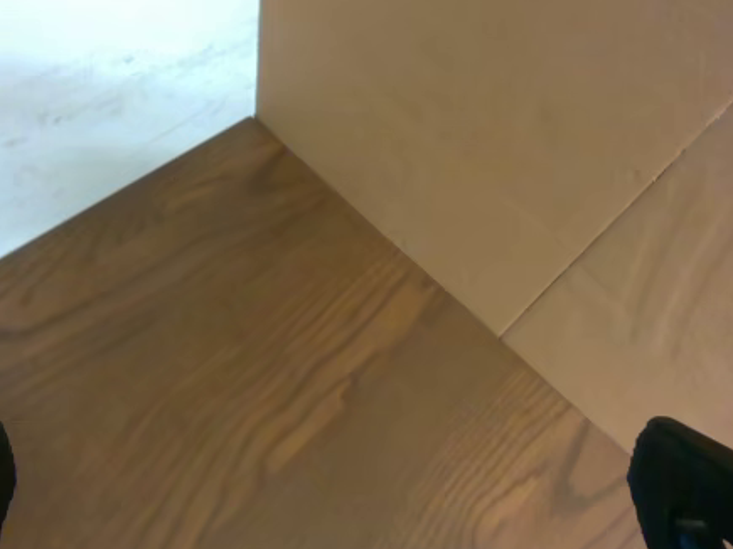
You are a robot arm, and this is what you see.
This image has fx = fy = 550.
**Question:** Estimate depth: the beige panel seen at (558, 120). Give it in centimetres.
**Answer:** Approximately 40.2 centimetres.

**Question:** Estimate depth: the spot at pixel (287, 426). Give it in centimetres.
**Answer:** Approximately 52.2 centimetres.

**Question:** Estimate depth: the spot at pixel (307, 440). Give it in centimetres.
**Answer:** Approximately 52.0 centimetres.

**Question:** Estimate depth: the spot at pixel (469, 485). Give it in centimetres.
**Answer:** Approximately 52.7 centimetres.

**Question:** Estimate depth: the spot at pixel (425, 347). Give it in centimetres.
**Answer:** Approximately 59.0 centimetres.

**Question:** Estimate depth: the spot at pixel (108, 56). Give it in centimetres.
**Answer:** Approximately 48.3 centimetres.

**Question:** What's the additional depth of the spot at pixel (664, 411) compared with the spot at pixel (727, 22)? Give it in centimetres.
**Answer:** Approximately 19.8 centimetres.

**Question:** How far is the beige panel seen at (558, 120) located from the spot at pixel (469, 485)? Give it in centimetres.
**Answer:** Approximately 33.9 centimetres.

